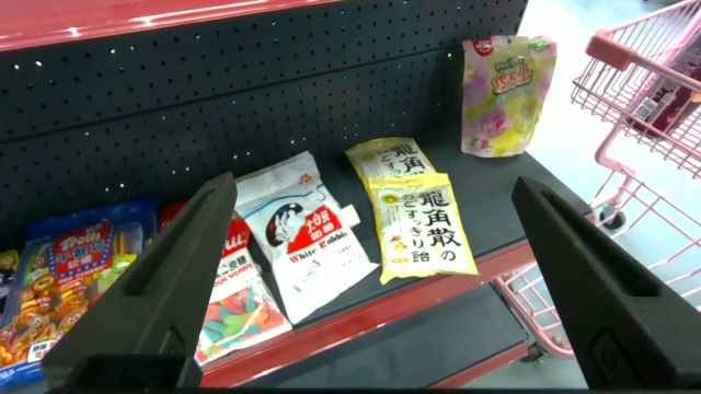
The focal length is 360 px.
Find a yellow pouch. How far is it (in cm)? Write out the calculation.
Location: (424, 245)
Opposite edges: (378, 232), (460, 221)
Apparent size = √((460 - 378)² + (232 - 221)²) = 83 px
Actual size ≈ 12.1 cm
Depth = focal length × actual size / apparent size = 360 × 12.1 / 83 = 52.5 cm
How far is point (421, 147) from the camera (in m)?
0.668
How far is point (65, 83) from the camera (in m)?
0.428
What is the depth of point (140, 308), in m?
0.074
